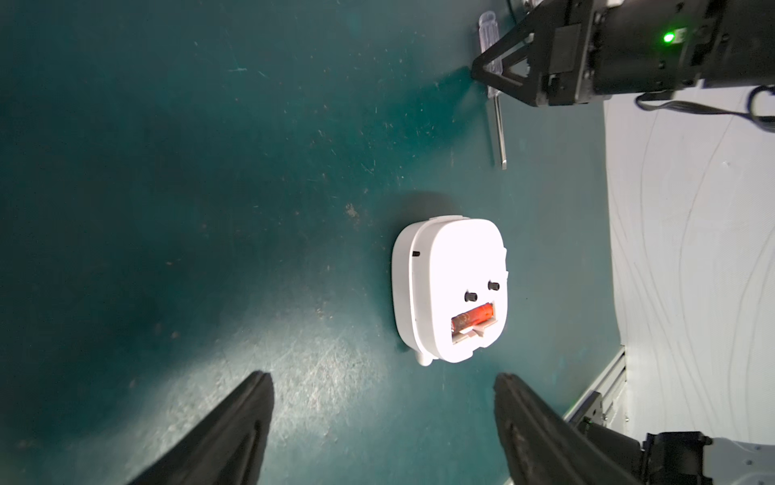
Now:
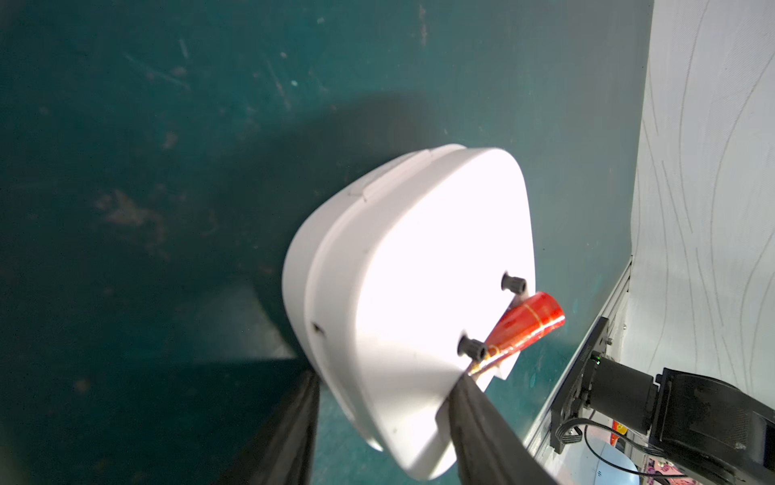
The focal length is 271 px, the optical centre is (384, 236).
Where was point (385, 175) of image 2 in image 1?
[438, 220]
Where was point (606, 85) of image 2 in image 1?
[570, 200]
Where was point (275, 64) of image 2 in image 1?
[402, 174]
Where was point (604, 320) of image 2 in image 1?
[597, 394]
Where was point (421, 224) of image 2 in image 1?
[455, 236]
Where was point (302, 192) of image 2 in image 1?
[404, 223]
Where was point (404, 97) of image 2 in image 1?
[445, 191]
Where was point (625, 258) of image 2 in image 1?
[615, 345]
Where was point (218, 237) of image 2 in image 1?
[376, 232]
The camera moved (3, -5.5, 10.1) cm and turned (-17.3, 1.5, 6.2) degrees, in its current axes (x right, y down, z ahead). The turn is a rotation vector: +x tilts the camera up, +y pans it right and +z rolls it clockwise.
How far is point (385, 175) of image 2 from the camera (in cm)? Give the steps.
Match in image 1: (438, 220)
Lens distortion: small
Corrected for the turn = (438, 220) rotated by (17.3, -1.5, -6.2) degrees = (427, 128)
Disparity in y = 128 - 175 = -47 px
Pixels from centre = 128 - 236 = -108 px
Depth = (focal length * move down - pixels from centre * move ahead) / disparity = (271 * (-5.5) - (-108) * 10.1) / (-47) = (-1490.5 - (-1090.8)) / (-47) = -399.7 / (-47) = 8.5 cm
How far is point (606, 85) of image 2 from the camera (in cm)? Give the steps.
Match in image 1: (570, 200)
Lens distortion: small, but non-square pixels can throw off triangulation
Depth by eye ≈ 27.6 cm
